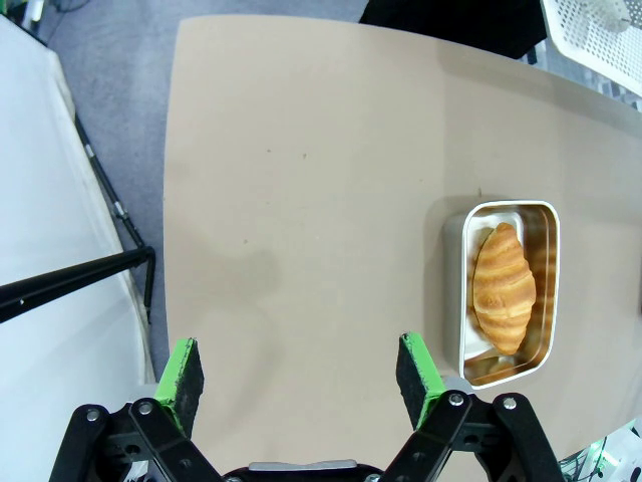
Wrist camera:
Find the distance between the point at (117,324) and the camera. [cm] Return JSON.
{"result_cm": 95.3}
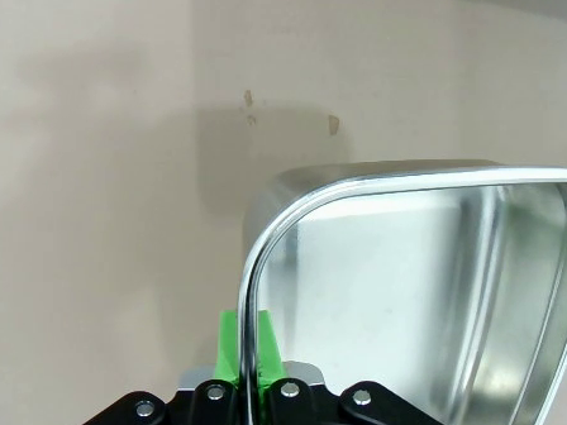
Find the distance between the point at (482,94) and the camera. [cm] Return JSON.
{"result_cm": 31.2}
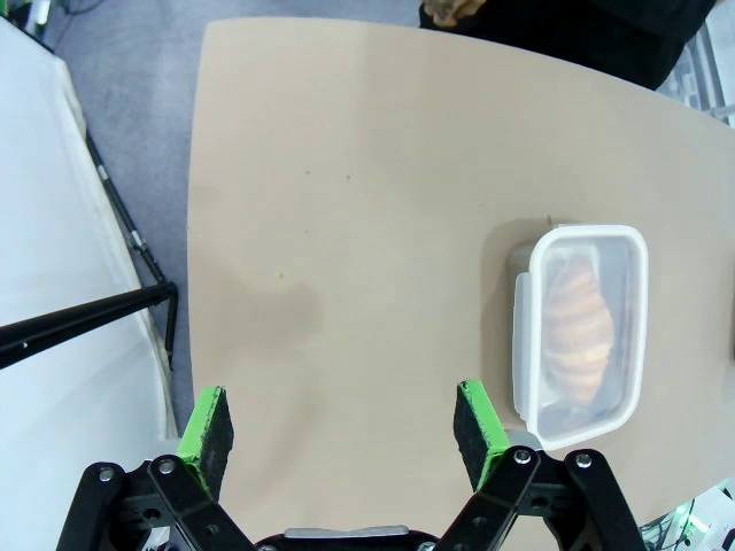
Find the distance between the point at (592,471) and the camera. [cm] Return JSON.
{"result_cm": 8.8}
